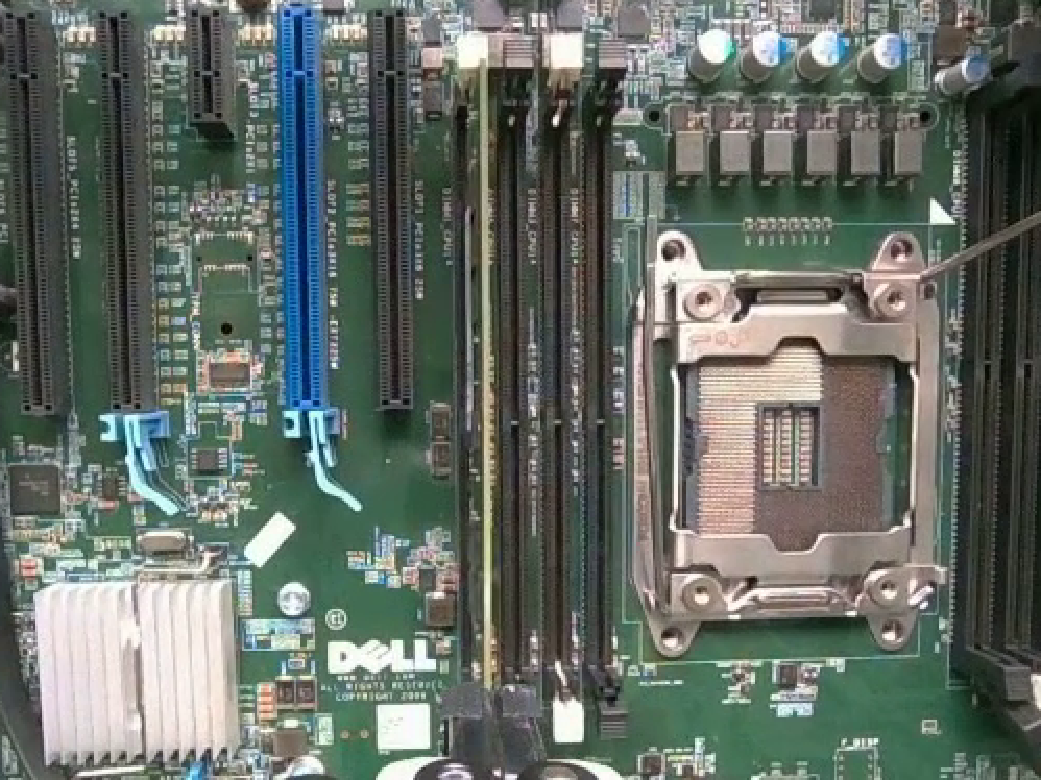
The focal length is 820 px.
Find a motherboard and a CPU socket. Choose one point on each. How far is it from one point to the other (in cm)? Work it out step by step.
Motherboard: at (583, 386), depth ≈ 19.9 cm
CPU socket: at (785, 388), depth ≈ 20.0 cm
Gap in the image plane ≈ 5.0 cm
Depth gap = 20.0 - 19.9 = 0.1 cm
Total distance = sqrt(gap in the image plane^2 + depth gap^2) = sqrt(5.0^2 + 0.1^2) = 5.0 cm
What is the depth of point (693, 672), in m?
0.206
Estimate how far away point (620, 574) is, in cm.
20.3
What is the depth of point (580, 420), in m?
0.200
